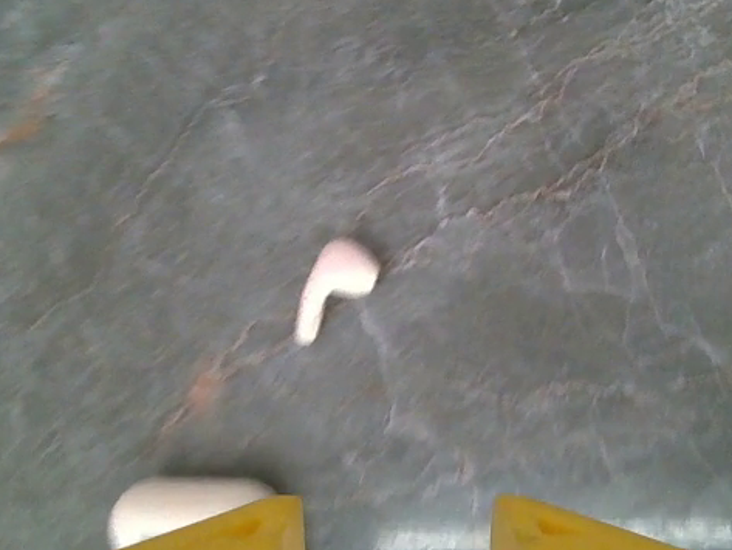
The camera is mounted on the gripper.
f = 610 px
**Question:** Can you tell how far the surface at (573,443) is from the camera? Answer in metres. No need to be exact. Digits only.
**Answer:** 0.15

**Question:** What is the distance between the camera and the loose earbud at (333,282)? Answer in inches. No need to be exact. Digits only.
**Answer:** 6

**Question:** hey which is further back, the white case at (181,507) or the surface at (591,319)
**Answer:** white case at (181,507)

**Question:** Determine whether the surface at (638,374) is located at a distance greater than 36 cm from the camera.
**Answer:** No.

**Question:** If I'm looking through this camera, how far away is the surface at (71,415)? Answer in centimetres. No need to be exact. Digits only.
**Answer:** 21

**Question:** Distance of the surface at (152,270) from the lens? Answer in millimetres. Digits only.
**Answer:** 189

